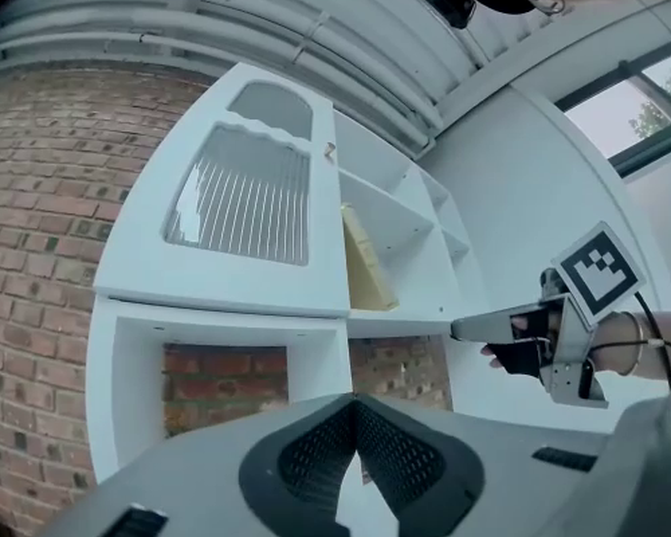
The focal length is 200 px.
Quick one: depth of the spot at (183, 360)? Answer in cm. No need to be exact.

38cm.

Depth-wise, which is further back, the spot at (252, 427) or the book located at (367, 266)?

The book located at (367, 266).

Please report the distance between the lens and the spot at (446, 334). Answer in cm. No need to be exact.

79cm.

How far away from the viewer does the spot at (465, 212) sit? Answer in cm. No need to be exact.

113cm.

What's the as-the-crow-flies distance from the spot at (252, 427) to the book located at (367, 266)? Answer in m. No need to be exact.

0.32m.

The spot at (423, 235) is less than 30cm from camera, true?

Nope.

